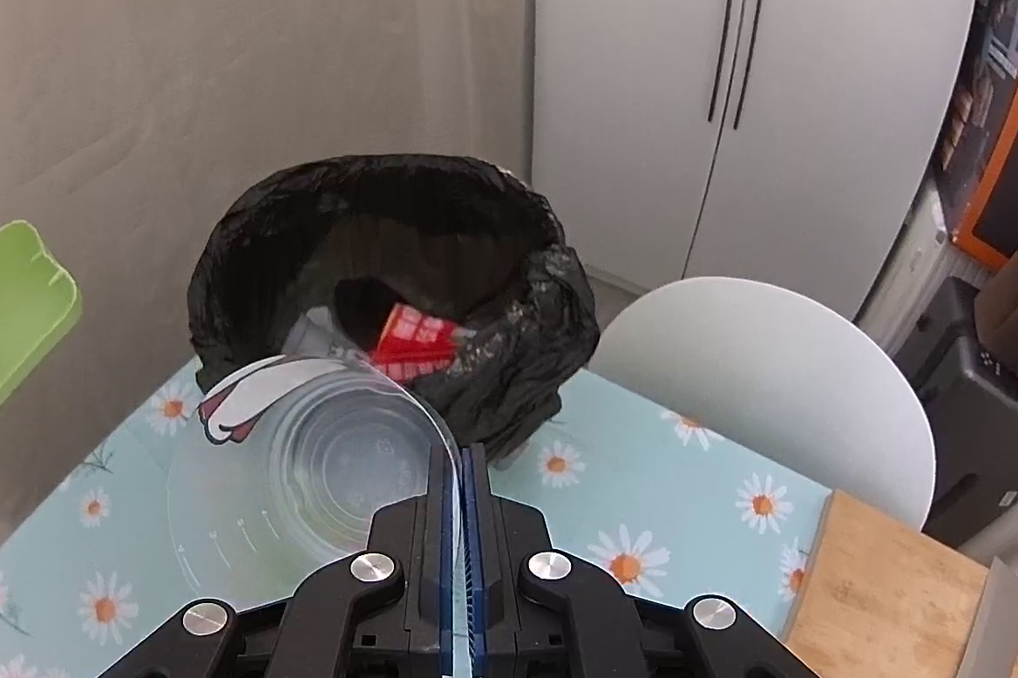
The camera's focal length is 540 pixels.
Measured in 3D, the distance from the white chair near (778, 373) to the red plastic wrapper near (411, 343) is 34.3 cm.
